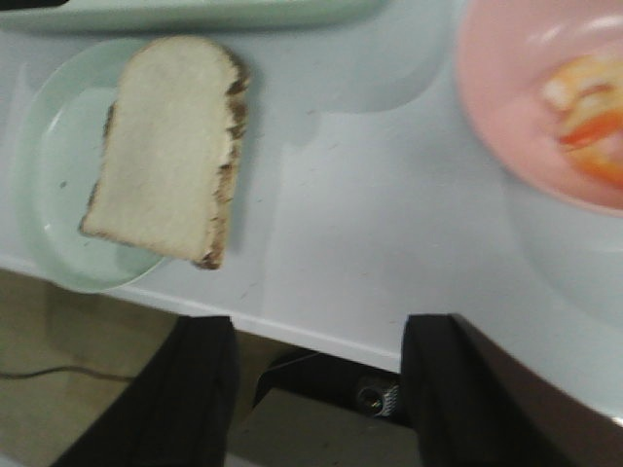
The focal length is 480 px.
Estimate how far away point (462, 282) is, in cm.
25.1
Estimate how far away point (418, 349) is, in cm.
9.8
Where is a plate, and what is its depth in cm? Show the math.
Pixel: (54, 170)
Edges: (74, 57), (92, 292)
Span in the image = √((92 − 74)² + (292 − 57)²) = 236 px
Real span ≈ 17.8 cm
Depth = focal length × real span / span in the image = 480 × 17.8 / 236 = 36.2 cm
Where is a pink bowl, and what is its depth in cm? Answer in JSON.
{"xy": [513, 41], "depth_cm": 23.1}
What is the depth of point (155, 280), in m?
0.33
